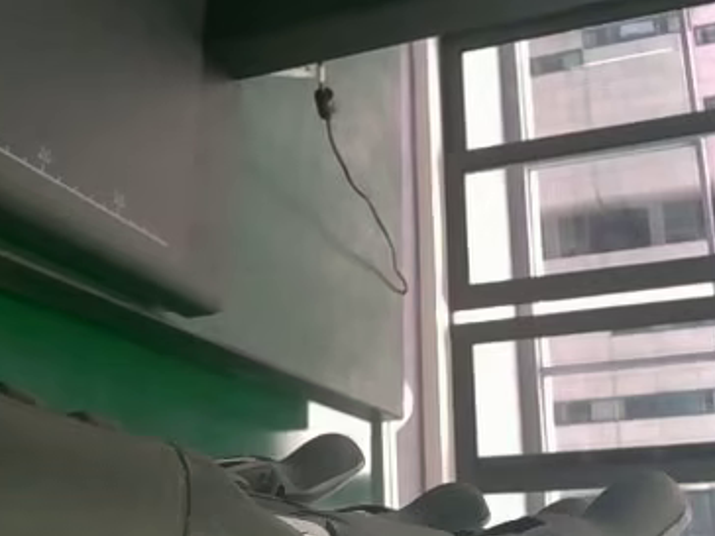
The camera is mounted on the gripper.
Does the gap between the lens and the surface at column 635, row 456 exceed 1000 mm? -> yes
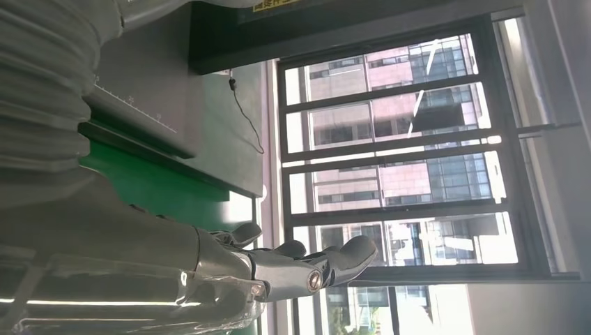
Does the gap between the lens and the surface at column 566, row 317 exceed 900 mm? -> yes
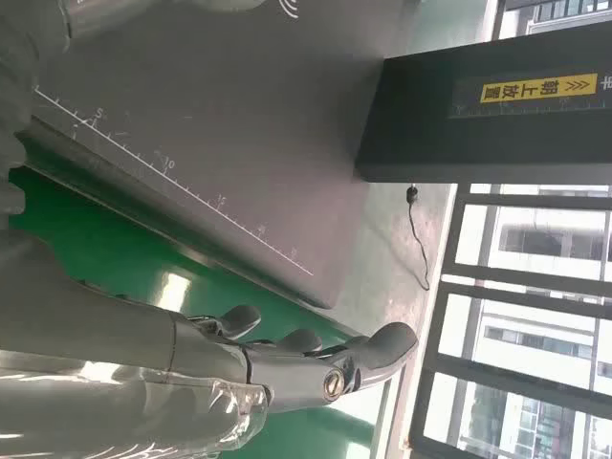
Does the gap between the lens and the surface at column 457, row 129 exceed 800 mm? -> no
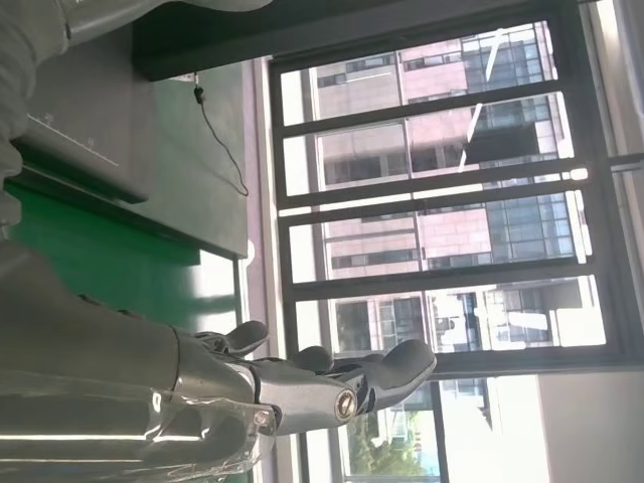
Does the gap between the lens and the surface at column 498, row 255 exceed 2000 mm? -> yes
